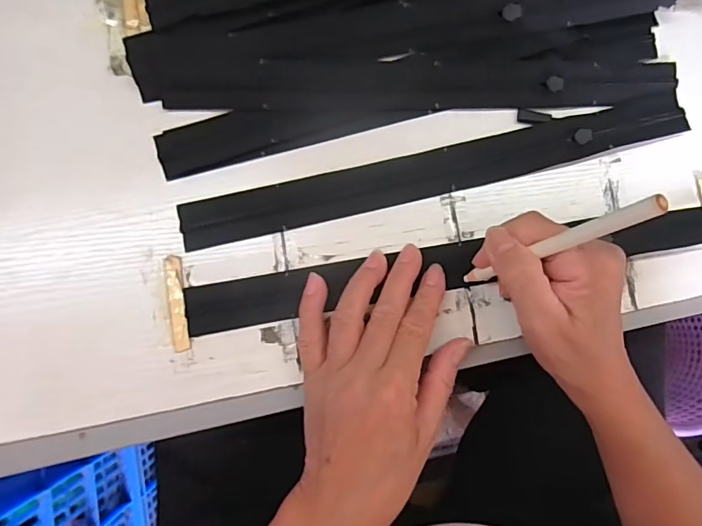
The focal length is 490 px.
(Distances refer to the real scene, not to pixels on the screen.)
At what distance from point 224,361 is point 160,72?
189 millimetres

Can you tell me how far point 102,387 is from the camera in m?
0.319

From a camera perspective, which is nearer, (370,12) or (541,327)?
(541,327)

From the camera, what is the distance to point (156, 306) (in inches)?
12.63

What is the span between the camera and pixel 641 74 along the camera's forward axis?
33.0 cm

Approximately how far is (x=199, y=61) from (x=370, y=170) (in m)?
0.128

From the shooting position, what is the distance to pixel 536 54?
322 mm

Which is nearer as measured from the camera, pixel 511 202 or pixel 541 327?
pixel 541 327

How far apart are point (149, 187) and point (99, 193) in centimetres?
3.0

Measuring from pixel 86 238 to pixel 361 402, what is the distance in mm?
199

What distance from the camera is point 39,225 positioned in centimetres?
32.8

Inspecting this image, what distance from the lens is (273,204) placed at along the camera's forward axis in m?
0.326

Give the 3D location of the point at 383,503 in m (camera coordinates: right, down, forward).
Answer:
(0.019, 0.131, 0.272)

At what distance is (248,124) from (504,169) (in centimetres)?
17.3

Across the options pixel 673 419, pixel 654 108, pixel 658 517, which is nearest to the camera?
pixel 658 517

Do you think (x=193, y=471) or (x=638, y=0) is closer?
(x=638, y=0)

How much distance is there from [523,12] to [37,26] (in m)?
0.316

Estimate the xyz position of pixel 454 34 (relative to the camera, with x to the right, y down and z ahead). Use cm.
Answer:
(7.1, -15.5, 32.4)

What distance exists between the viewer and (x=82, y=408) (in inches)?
12.56

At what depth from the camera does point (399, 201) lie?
12.91 inches

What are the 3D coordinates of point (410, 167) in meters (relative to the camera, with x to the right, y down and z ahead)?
(0.041, -0.065, 0.328)

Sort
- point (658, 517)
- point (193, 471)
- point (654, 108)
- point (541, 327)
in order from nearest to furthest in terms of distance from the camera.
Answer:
point (541, 327)
point (658, 517)
point (654, 108)
point (193, 471)

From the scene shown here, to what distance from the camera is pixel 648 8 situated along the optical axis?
0.323 meters
